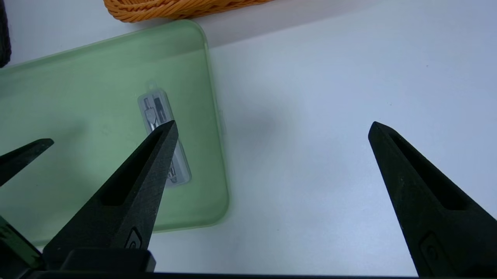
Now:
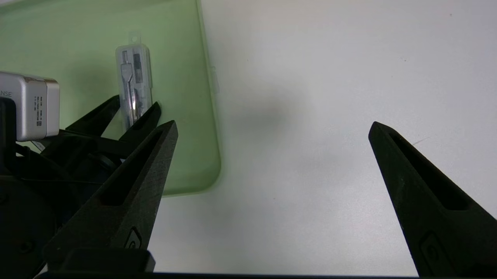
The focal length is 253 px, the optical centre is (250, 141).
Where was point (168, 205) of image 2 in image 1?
[181, 237]
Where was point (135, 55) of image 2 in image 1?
[155, 99]
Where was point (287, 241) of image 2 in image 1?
[292, 270]
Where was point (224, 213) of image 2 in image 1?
[233, 244]
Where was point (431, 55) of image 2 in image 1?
[415, 99]
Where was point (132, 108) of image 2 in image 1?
hidden
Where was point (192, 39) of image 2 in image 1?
[204, 86]
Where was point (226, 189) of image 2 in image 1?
[236, 221]
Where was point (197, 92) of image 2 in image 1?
[208, 132]
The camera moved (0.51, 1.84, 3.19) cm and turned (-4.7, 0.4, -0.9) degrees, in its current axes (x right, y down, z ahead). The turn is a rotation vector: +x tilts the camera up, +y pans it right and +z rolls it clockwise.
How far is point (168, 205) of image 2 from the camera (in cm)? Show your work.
Match in image 1: (181, 237)
Lens distortion: small
Without the rotation = (181, 237) rotated by (4.7, -0.4, 0.9) degrees = (180, 213)
Parallax in x = 180 − 168 = 12 px
Pixels from centre = 180 − 250 = -70 px
Depth = (focal length × move right − pixels from centre × move ahead) ÷ parallax = (253 × 0.51 − (-70) × 3.19) ÷ 12 = (129.03 − (-223.3)) ÷ 12 = 352.33 ÷ 12 = 29.4 cm
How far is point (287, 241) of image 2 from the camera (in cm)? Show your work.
Match in image 1: (292, 270)
Lens distortion: small
Without the rotation = (292, 270) rotated by (4.7, -0.4, 0.9) degrees = (287, 245)
Parallax in y = 245 − 241 = 4 px, too small to triangulate
Estimated depth ≈ 27.8 cm
